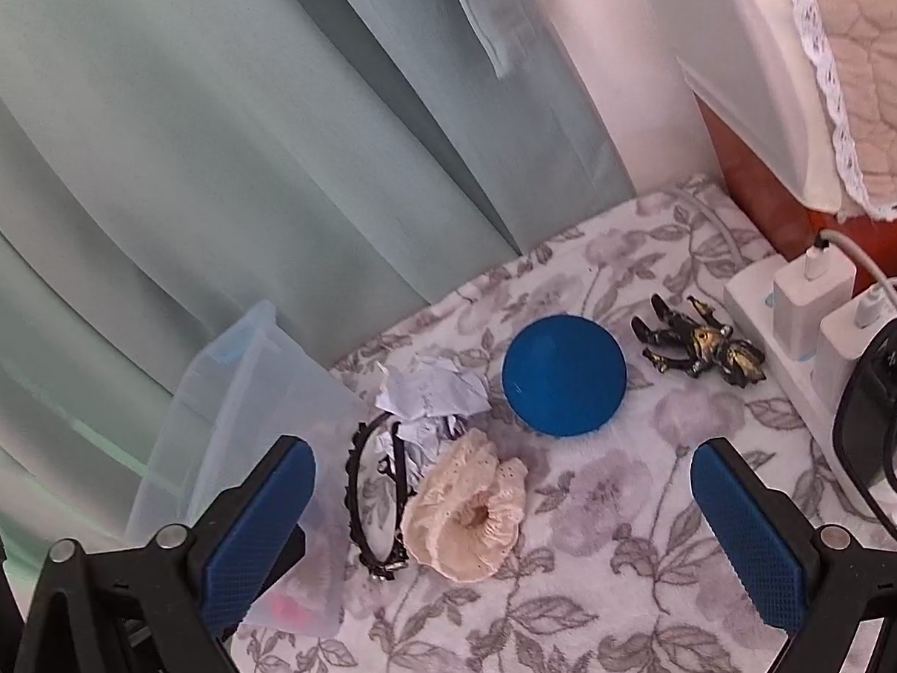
check: width of the blue round disc < 5.6 cm?
a: Yes b: No
=> b
From the blue round disc at pixel x=562, y=366, how far is the white power strip at pixel x=751, y=289?
a: 37.5 cm b: 13.6 cm c: 22.6 cm d: 8.2 cm
=> b
